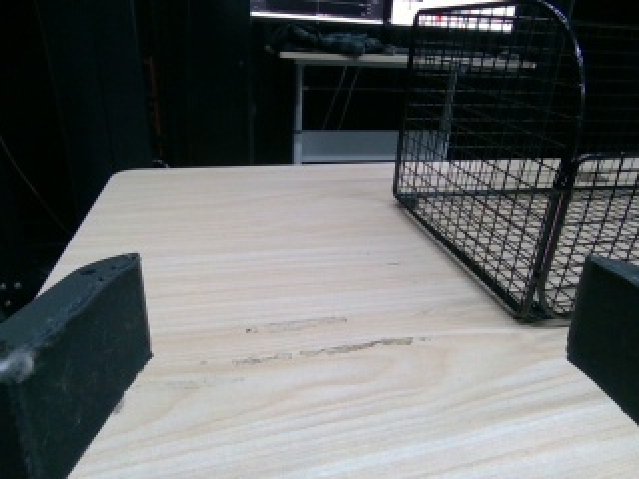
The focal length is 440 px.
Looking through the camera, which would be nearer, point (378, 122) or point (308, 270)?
point (308, 270)

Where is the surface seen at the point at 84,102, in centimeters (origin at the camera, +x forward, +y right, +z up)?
(134.7, -73.3, 42.8)

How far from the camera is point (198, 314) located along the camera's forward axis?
9.81 inches

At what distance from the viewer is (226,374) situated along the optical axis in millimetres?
207

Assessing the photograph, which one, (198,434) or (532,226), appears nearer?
(198,434)

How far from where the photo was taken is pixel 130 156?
1481 millimetres

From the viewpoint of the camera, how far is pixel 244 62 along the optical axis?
1553 mm

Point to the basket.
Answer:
[544, 190]

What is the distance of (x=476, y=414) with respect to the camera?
0.191 metres

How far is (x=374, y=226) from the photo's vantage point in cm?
37.4

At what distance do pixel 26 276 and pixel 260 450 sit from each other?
1415 millimetres

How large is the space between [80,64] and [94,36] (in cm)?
9.3

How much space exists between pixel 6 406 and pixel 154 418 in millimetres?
144

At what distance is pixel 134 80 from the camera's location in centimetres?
138.5

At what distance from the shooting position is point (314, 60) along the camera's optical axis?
1.505 meters

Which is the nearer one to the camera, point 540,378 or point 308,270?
point 540,378

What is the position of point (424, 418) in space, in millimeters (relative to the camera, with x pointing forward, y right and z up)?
(188, 46, -78)

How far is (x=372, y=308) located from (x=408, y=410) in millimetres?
79
